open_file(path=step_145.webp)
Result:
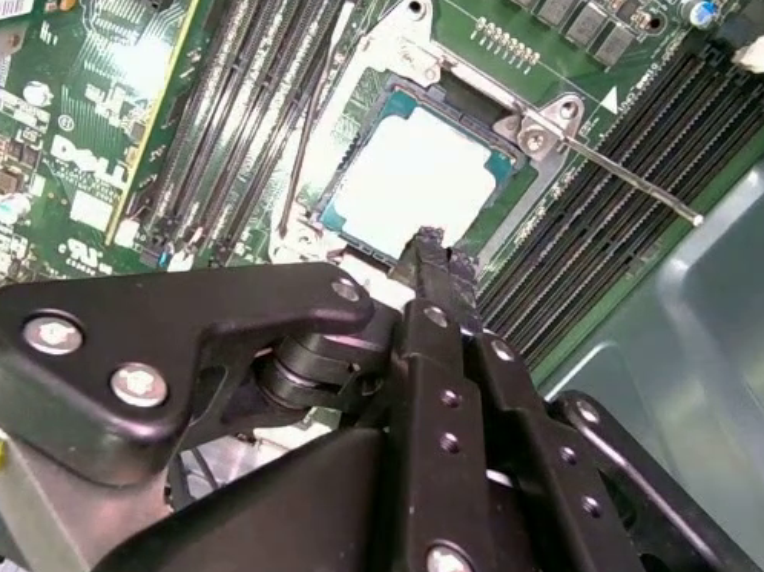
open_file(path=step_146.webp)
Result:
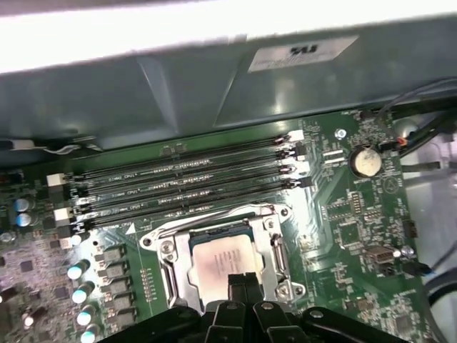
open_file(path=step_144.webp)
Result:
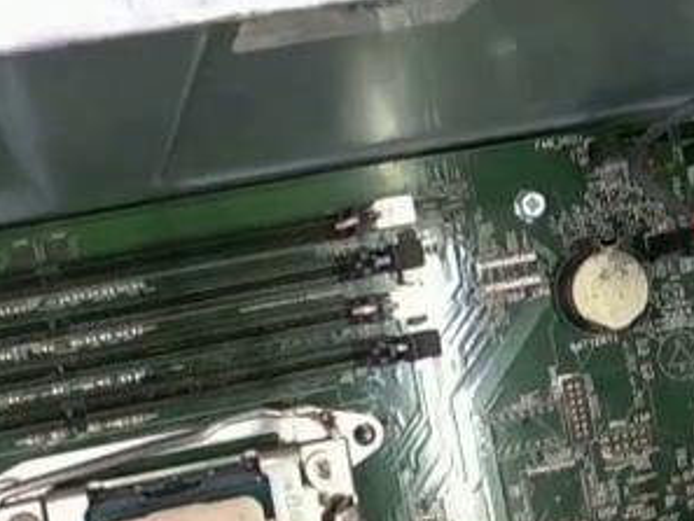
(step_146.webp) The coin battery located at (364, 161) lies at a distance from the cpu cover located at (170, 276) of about 0.154 meters.
